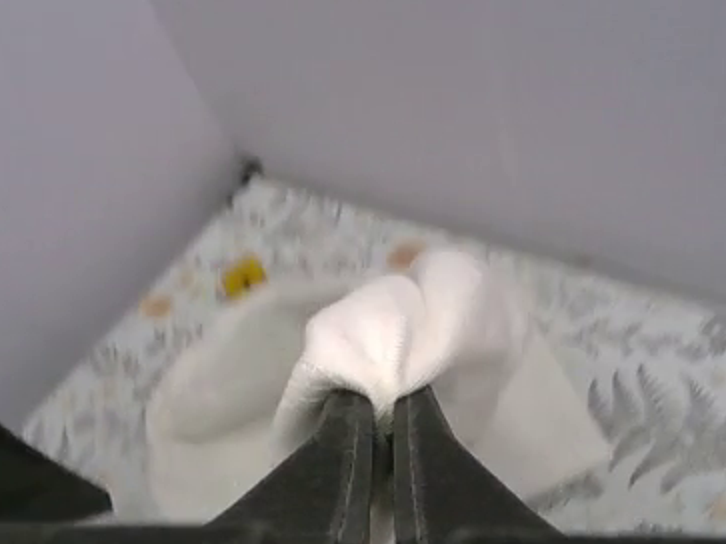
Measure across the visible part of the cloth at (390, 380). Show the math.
Physical size ≈ 35.5 cm
Edge pixels: (150, 398), (561, 368)
Size in the image = sqrt((561 - 150)^2 + (398 - 368)^2) = 412 px
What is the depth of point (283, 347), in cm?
68.5
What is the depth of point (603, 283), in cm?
64.9
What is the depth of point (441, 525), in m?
0.079
